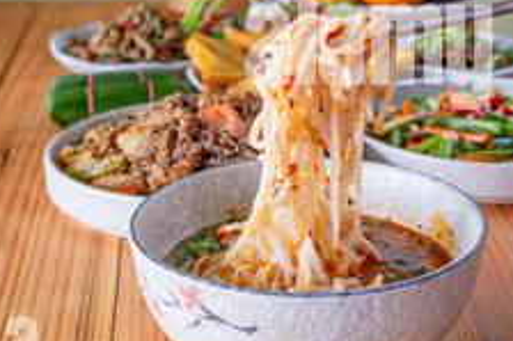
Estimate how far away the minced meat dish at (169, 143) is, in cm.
135.4
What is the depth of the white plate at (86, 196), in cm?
125.8
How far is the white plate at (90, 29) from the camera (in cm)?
186.6
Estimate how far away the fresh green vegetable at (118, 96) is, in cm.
161.6
